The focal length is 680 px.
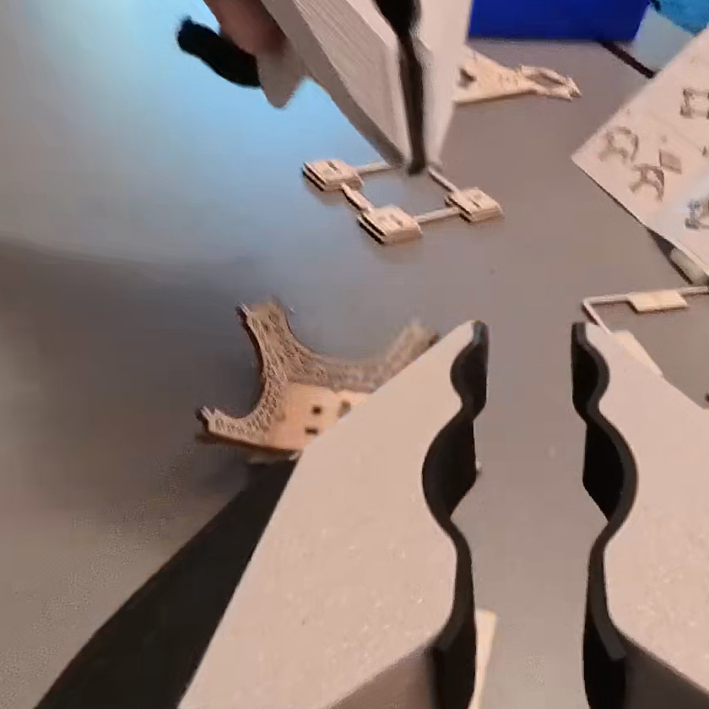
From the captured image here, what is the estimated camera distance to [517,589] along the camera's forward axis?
0.701 feet

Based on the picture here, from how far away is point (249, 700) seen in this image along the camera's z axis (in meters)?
0.067

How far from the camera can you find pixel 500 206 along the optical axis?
41.1 centimetres

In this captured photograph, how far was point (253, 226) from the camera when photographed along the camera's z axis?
1.226ft

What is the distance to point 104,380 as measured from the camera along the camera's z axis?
0.935ft

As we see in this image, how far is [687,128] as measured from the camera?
0.412m

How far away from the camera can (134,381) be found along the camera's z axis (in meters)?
0.284

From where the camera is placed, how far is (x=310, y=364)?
282mm
